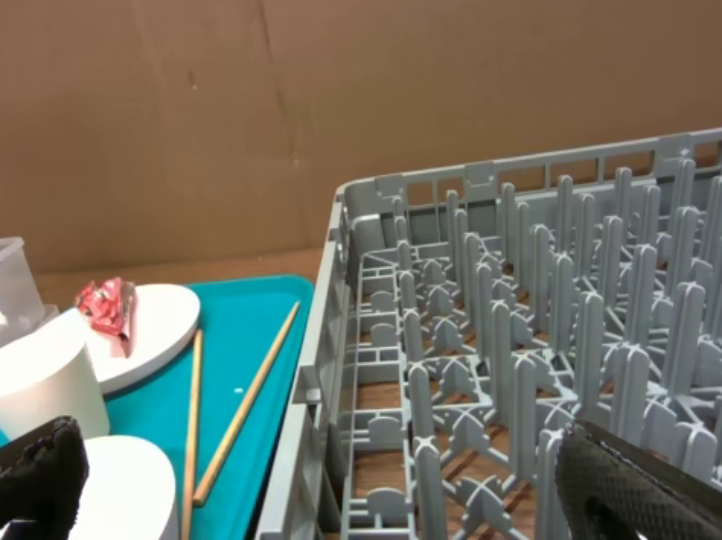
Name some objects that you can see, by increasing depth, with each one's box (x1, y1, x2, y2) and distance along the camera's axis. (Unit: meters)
- white oval plate: [69, 435, 178, 540]; 0.286 m
- wooden chopstick: [193, 301, 300, 505]; 0.349 m
- crumpled red wrapper: [75, 277, 136, 356]; 0.498 m
- white oval plate: [87, 284, 200, 395]; 0.514 m

